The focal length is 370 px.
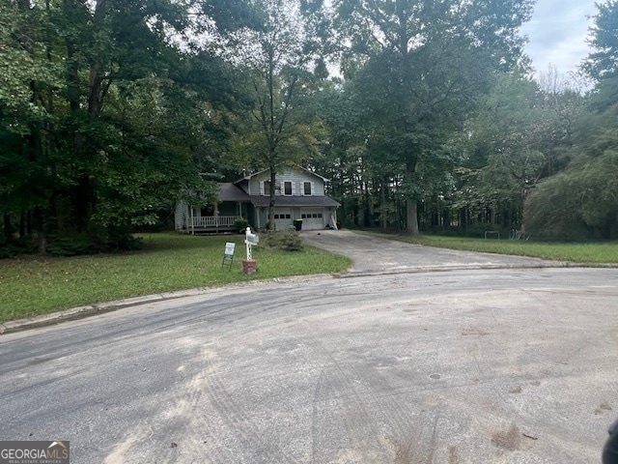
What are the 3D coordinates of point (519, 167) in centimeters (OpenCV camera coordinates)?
(1473, -448, 2591)

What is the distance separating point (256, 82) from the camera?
71.3ft

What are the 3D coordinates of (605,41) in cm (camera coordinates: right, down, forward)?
(1873, -1203, 2341)

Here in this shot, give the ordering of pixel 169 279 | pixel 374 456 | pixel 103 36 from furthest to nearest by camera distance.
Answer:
pixel 103 36 → pixel 169 279 → pixel 374 456

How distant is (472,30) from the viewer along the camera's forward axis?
19.6m

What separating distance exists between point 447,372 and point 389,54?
21.4 metres

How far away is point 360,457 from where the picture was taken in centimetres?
240

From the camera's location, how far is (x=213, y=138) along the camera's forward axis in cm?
1919

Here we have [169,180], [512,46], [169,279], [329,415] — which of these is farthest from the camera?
[512,46]

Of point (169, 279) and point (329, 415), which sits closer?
point (329, 415)

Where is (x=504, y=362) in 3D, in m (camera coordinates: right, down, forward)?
(2.06, 1.37, 3.90)

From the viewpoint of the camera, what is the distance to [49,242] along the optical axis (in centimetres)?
1505

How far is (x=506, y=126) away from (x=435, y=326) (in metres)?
26.4

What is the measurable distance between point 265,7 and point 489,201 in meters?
21.7

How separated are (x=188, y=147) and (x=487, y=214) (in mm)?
32506

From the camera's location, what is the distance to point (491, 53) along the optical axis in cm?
1942

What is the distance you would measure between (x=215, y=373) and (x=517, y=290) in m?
6.74

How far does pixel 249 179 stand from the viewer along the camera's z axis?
31.2 m

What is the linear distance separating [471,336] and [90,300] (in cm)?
695

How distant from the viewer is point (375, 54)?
21.8 meters

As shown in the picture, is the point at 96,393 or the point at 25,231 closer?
the point at 96,393

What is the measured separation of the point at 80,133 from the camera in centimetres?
1511

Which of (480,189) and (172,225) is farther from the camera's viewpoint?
(172,225)
